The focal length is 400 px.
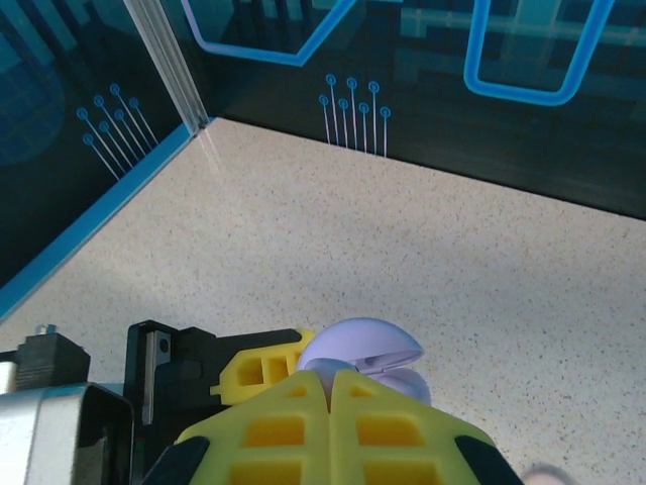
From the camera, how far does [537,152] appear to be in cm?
53.8

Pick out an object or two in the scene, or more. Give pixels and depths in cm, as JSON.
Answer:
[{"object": "case lid", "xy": [358, 345], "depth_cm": 14.0}]

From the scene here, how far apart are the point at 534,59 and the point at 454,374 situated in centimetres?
37.6

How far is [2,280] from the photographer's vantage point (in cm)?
62.7

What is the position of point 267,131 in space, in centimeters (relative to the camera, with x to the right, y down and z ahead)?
(-11.0, -22.3, 76.8)

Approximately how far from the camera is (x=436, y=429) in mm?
65

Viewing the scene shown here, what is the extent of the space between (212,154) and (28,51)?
302 mm

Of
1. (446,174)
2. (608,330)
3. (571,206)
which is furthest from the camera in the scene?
(446,174)

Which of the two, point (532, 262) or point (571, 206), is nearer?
point (532, 262)

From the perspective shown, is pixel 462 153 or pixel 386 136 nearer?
pixel 462 153

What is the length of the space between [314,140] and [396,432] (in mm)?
700

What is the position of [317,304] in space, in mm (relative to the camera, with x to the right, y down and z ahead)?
(-9, 76, 521)

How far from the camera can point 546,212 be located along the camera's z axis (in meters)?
0.56

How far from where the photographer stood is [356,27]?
0.54 meters

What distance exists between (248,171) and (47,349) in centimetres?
61.7

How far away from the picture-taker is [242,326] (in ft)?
1.69

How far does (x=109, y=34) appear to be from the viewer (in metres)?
0.65

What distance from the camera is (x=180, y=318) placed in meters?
0.54
